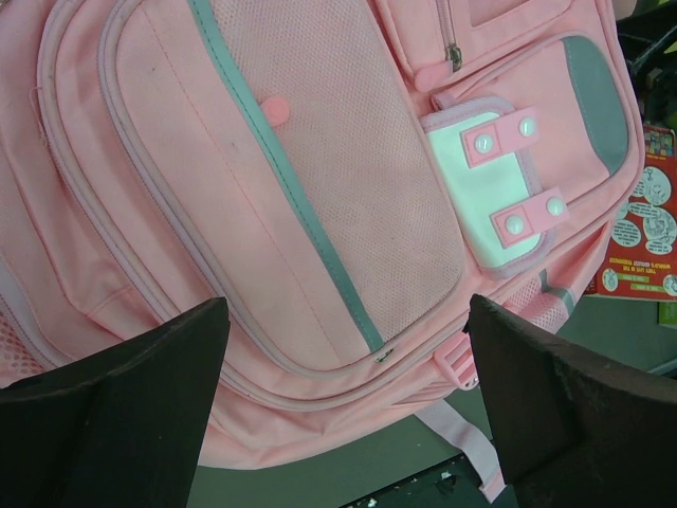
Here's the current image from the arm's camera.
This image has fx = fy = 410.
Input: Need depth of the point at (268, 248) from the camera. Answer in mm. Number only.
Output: 208
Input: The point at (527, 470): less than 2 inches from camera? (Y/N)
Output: N
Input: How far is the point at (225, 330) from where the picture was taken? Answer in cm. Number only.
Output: 14.7
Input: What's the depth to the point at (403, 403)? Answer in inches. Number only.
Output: 11.3
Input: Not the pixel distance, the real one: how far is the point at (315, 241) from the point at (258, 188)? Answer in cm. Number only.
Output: 3.9
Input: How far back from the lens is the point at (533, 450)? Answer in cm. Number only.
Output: 9.6
